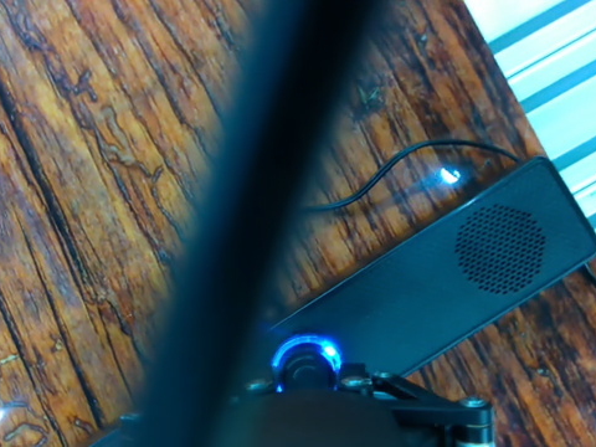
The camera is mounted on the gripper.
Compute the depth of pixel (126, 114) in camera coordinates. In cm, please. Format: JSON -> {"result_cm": 33.7}
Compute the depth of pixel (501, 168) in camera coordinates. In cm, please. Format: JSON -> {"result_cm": 32.7}
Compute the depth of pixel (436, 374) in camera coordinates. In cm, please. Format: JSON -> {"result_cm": 32.9}
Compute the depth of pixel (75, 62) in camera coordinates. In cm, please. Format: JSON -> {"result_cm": 33.8}
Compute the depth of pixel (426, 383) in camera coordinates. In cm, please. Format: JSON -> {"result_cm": 33.0}
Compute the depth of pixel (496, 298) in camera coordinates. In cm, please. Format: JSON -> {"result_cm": 29.9}
